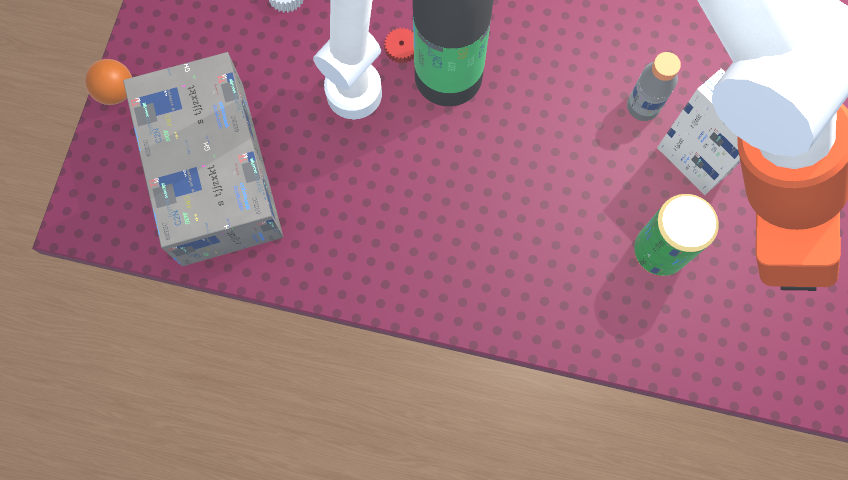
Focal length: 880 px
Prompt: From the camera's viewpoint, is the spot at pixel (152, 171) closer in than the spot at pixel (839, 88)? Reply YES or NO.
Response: NO

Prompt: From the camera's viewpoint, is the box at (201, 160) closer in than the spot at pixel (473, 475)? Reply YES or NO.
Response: YES

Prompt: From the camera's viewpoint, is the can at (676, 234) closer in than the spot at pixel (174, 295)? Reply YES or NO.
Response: YES

